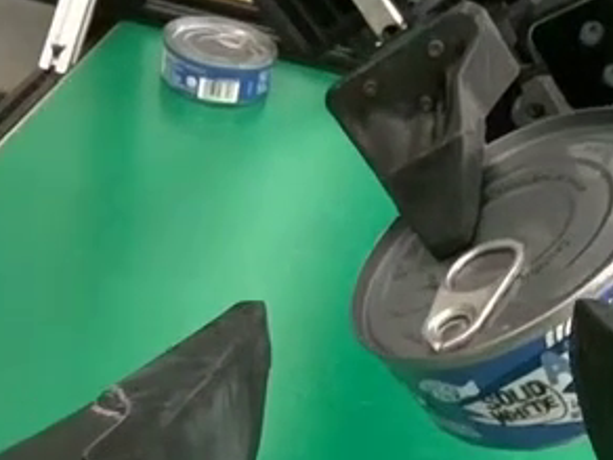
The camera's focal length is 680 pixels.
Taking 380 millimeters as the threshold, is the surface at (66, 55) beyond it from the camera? Yep.
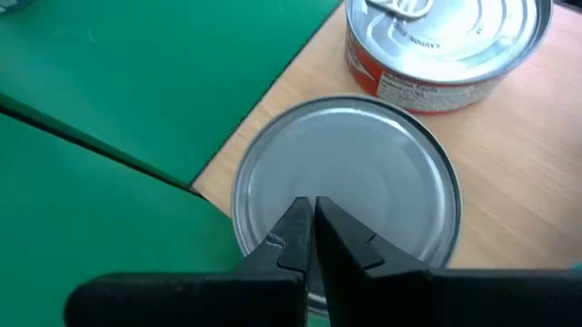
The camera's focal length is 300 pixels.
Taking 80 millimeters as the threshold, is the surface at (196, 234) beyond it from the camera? Yep.
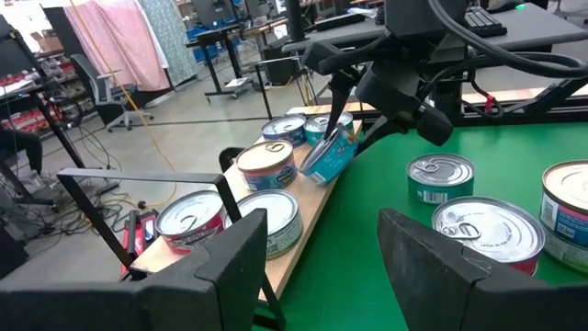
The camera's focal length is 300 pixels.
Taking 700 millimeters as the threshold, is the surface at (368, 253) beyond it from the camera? Nope.
